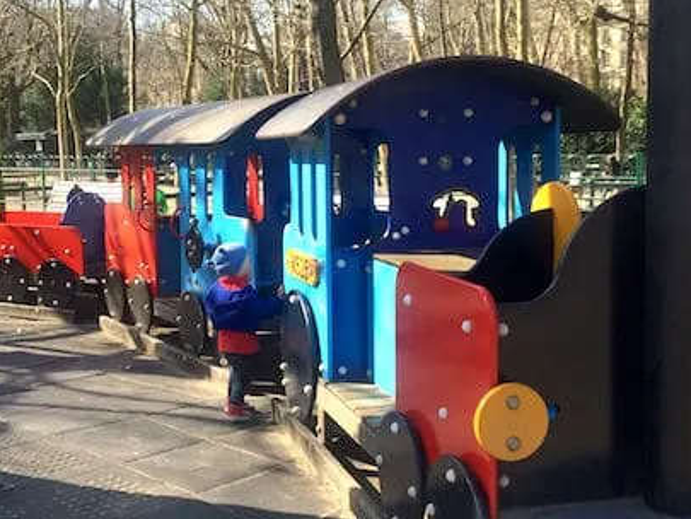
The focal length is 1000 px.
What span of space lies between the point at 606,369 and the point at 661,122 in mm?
910

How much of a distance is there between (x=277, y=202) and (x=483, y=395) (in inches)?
195

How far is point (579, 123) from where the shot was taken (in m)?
6.41

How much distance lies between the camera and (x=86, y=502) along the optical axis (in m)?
5.30

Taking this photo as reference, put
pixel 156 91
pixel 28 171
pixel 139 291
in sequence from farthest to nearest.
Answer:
pixel 156 91 > pixel 28 171 > pixel 139 291

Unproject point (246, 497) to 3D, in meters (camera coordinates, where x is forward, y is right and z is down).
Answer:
(5.43, -0.54, 1.30)

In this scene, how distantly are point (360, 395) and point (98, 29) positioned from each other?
49.2 m

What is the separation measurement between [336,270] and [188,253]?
338cm

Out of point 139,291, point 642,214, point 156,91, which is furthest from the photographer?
point 156,91

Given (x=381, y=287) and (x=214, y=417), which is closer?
(x=381, y=287)

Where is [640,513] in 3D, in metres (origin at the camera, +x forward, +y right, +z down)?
(3.64, 1.06, 0.91)

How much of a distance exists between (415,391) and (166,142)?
498 centimetres

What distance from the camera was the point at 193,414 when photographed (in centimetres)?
723

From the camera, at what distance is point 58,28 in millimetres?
37443

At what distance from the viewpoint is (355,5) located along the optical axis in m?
38.2

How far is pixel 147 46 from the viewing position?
58.0m

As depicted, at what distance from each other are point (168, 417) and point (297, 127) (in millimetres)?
2542

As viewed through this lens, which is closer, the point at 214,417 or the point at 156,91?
the point at 214,417

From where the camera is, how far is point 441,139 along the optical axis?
6.25 meters

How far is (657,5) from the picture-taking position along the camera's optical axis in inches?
140

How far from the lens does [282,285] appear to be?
7792 mm

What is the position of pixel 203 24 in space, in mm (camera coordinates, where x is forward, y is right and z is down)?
(45746, -6536, -10819)

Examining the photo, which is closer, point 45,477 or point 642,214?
point 642,214
